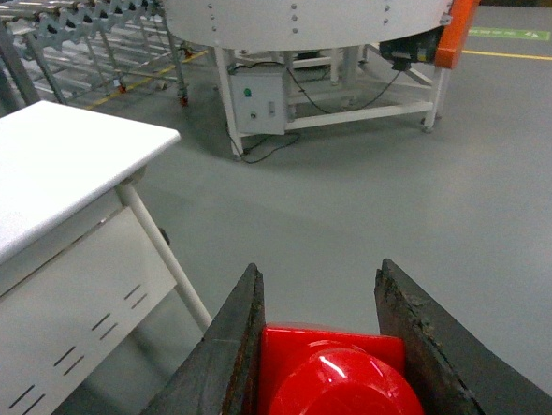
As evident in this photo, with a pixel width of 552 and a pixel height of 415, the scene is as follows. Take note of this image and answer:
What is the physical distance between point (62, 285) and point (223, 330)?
0.827 m

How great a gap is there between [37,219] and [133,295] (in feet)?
1.219

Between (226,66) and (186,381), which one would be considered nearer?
(186,381)

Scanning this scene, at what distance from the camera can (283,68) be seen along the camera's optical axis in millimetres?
1848

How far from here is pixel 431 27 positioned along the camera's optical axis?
1.754 metres

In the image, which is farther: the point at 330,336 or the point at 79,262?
the point at 79,262

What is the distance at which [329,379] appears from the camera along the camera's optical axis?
6.5cm

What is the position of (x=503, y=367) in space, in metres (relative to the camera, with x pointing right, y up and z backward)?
(0.040, -0.028, -0.064)

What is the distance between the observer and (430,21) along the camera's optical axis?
1.725m

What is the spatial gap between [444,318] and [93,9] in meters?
2.516

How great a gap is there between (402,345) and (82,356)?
0.914 metres

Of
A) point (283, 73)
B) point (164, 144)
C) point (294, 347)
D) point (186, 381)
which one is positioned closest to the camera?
point (186, 381)

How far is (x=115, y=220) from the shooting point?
85.1 cm

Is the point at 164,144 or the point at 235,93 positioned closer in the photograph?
the point at 164,144

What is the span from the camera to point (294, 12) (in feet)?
5.104

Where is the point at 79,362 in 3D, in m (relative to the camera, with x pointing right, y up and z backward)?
(-0.432, -0.341, -0.812)

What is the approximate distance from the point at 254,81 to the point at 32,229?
1447mm

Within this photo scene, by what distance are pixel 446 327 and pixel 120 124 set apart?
0.851 metres

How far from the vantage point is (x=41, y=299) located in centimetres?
73.4

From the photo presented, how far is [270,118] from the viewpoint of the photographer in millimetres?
1941

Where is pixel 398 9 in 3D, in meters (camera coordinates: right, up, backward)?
(0.517, 0.838, -1.601)

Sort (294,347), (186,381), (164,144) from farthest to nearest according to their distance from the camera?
(164,144) → (294,347) → (186,381)

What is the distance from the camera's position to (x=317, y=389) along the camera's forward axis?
64 mm
